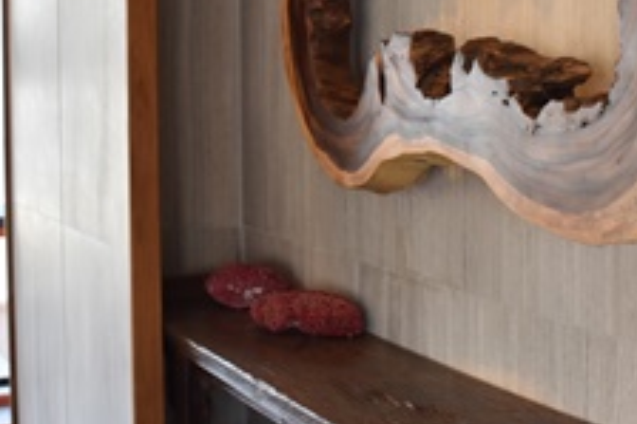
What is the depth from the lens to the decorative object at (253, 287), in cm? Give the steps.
Edge pixels: (210, 298), (281, 266)
Actual size across the line of sight ≈ 19.7 cm
Apparent size = √((281 - 210)² + (298 - 266)²) = 78 px
Focal length ≈ 1280 px
Depth = focal length × actual size / apparent size = 1280 × 19.7 / 78 = 323.3 cm
